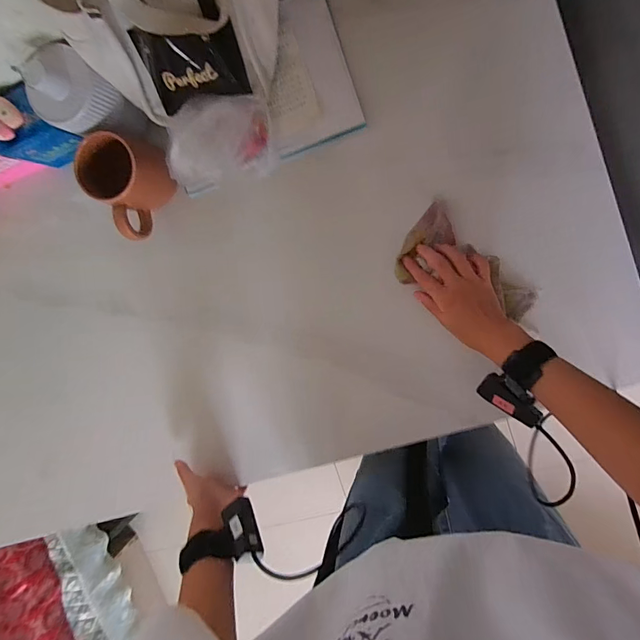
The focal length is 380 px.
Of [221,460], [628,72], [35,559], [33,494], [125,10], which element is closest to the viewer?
[125,10]

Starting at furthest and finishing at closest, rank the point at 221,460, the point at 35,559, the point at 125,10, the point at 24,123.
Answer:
the point at 35,559
the point at 221,460
the point at 24,123
the point at 125,10

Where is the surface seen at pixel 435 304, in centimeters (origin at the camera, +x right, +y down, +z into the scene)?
(14.3, -2.3, 45.4)

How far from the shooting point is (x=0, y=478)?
35.30 inches

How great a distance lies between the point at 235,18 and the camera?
1.244 feet

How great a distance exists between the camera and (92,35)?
1.228 feet

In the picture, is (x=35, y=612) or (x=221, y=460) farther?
(x=35, y=612)

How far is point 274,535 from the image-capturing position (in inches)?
29.15

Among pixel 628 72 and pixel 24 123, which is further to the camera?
pixel 24 123

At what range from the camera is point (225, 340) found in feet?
1.831

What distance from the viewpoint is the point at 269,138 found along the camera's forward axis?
1.487 feet

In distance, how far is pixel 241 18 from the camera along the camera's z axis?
0.380 m

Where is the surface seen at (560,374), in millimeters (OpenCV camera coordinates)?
(244, 52, 372)

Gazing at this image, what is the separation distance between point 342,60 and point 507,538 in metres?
0.525

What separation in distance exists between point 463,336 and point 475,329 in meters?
0.016

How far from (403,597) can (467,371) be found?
34.2 cm

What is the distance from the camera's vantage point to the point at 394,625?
0.231m

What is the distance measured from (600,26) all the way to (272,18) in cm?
38.3

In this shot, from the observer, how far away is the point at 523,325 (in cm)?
46.9

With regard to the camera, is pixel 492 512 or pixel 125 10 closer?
pixel 125 10

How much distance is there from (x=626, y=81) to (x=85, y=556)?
1713 mm

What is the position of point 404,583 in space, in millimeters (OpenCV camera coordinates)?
(58, 171, 263)

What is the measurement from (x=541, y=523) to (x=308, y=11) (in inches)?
27.76
